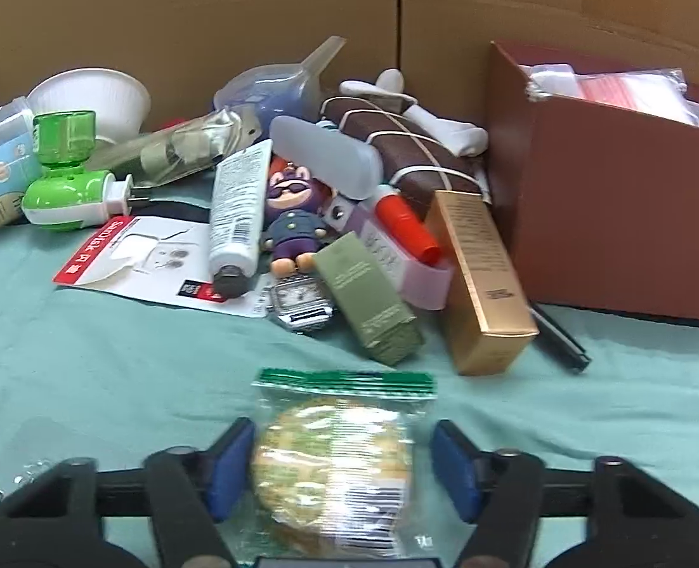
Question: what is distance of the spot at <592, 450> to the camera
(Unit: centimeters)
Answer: 16

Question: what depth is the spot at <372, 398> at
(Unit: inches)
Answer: 5

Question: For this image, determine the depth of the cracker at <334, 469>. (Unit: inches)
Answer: 5

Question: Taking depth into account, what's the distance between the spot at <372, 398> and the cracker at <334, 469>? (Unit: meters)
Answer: 0.03

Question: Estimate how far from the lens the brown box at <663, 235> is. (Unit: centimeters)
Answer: 19

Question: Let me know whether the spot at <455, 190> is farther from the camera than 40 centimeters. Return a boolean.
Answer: false

